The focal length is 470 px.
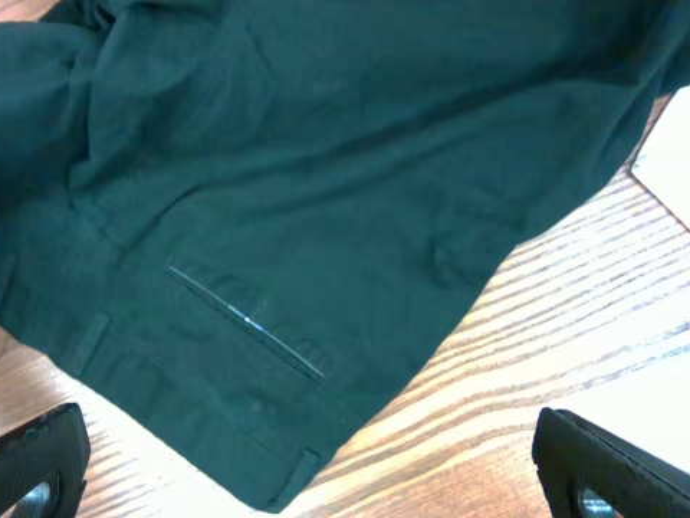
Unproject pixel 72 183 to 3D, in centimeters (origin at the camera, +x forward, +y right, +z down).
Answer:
(29.6, -17.9, -5.0)

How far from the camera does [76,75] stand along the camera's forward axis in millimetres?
227

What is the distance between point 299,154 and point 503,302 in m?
0.165

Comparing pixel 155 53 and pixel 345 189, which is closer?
pixel 155 53

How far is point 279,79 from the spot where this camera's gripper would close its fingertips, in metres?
0.211

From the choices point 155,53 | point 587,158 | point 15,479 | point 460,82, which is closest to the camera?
point 15,479

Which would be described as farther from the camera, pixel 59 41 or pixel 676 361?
pixel 676 361

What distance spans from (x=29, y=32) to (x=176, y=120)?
3.50 inches

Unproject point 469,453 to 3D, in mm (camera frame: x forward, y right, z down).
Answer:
(304, 80, 125)

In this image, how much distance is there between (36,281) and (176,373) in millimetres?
119

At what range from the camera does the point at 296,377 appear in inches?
12.11

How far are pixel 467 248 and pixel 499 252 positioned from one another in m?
0.021

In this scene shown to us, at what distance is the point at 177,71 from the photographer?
235mm

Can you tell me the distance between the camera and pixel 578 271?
0.310m

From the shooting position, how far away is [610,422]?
11.97 inches

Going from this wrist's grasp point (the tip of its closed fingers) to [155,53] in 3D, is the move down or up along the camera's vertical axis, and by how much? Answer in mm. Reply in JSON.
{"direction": "up", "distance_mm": 139}

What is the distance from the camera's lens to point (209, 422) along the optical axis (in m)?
0.306

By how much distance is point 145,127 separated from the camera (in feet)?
0.828

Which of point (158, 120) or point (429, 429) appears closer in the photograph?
point (158, 120)

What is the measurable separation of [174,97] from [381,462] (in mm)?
254

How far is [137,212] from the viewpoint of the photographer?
1.018ft

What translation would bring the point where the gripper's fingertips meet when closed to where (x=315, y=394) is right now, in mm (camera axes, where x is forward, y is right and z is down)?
(212, -14, 55)

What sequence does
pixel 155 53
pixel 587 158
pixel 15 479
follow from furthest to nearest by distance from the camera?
pixel 587 158 > pixel 155 53 > pixel 15 479

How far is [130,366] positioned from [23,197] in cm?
13.1

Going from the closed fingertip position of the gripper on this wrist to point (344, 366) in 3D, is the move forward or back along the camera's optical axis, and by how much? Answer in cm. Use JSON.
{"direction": "forward", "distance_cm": 21.3}

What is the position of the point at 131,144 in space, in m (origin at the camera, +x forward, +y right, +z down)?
(0.261, -0.123, -0.066)

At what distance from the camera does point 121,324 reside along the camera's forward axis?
12.27 inches
